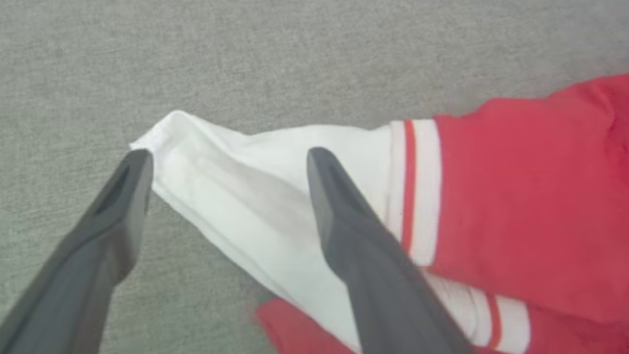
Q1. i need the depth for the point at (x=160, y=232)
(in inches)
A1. About 6.2 inches

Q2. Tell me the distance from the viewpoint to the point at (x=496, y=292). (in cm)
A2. About 14.8 centimeters

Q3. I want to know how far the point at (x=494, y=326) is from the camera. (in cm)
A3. About 14.8 centimeters

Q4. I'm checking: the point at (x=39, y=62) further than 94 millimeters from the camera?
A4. Yes

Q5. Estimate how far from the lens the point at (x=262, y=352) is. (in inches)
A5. About 6.1 inches

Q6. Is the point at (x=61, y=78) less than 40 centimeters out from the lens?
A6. Yes

